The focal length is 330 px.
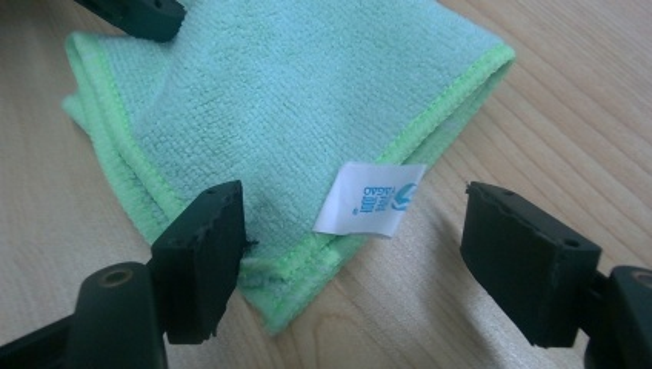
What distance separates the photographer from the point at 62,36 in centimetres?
15.6

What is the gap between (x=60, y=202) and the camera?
0.12 meters

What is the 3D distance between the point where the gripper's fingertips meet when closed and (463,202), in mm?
40

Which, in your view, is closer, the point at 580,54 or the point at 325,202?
the point at 325,202

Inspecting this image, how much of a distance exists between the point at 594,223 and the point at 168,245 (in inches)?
5.14

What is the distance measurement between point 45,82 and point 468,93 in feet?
0.56

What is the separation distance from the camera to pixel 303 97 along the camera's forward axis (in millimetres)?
106

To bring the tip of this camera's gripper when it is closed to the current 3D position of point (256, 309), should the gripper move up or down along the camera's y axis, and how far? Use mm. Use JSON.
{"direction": "down", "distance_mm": 27}

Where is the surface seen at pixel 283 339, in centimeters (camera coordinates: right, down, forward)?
(-1.2, 4.7, 10.1)

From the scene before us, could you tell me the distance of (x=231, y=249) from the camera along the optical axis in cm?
8.1

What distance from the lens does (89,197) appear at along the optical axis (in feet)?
0.40

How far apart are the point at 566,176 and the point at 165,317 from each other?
0.13 m

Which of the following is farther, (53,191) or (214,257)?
(53,191)

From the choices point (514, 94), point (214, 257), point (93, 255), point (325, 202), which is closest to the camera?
point (214, 257)

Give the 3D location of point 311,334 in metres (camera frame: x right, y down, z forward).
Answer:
(-0.004, 0.046, 0.102)

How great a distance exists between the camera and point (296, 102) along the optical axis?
10.6cm

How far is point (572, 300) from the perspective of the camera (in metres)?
0.06

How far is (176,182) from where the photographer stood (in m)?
0.10

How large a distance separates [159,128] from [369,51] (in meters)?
0.07

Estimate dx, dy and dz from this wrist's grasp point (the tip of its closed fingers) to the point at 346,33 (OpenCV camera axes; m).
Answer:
(-0.001, -0.060, 0.001)

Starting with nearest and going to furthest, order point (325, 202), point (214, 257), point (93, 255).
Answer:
point (214, 257) → point (325, 202) → point (93, 255)

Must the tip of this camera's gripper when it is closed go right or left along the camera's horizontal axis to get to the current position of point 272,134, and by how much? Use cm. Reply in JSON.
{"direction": "left", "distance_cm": 2.5}

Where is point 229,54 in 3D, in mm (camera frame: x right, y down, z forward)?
(-32, -44, 111)

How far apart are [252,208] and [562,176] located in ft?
0.36

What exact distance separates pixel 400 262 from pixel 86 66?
12.5 cm

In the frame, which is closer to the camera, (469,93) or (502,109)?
(469,93)

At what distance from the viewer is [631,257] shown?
0.352ft
